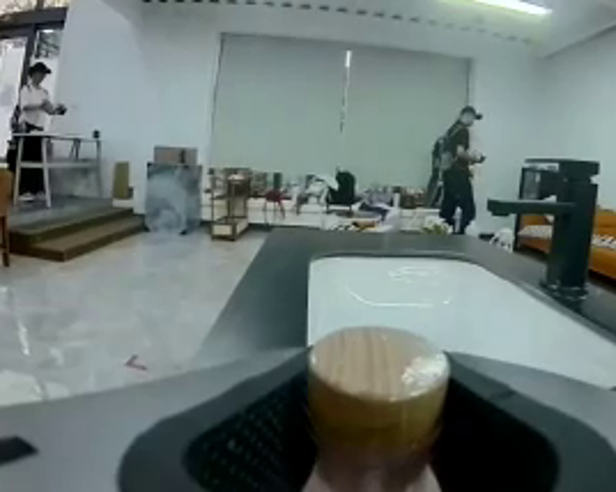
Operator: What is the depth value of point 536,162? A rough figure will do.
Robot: 370 centimeters
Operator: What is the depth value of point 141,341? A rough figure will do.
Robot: 176 centimeters
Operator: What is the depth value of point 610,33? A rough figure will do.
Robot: 236 centimeters
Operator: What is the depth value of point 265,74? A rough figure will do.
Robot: 420 centimeters
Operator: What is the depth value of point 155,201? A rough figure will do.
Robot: 400 centimeters
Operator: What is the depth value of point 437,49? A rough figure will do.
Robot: 381 centimeters
